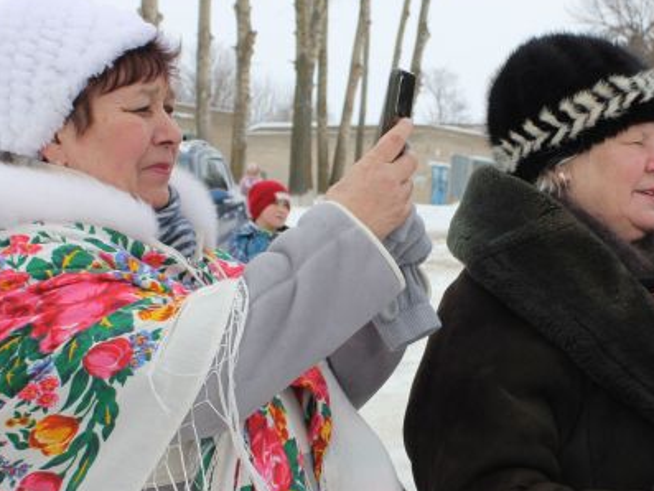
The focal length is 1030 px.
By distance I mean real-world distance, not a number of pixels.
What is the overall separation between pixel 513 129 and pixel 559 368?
54 cm

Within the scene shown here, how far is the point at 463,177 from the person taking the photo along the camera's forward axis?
3554 cm

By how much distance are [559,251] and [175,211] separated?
718mm

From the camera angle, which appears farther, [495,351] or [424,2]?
[424,2]

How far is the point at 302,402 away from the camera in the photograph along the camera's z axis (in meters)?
1.78

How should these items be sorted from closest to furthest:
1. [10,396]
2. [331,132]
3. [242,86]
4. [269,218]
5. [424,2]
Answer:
[10,396] → [269,218] → [242,86] → [424,2] → [331,132]

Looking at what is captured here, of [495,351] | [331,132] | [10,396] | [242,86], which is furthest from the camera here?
[331,132]

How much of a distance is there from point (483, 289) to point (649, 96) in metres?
0.52

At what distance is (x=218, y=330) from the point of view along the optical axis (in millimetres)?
1444

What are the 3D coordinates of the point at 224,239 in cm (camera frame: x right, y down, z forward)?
(-56, -3, 580)

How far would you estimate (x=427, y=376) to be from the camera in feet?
6.11

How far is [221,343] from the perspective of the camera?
1.44m

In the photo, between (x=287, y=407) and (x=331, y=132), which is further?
(x=331, y=132)

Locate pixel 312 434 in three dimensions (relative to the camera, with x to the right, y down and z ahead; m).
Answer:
(-0.02, 0.32, 1.76)

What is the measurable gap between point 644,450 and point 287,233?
77 cm

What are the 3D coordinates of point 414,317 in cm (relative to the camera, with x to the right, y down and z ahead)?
(14, 12, 169)

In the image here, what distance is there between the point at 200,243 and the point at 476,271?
522 millimetres

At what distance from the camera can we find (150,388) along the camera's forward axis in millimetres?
1453

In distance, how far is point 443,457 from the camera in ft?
5.84

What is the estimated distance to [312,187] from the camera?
21727 mm

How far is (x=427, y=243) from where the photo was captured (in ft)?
5.53

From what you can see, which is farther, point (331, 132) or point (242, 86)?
point (331, 132)

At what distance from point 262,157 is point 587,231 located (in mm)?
38479
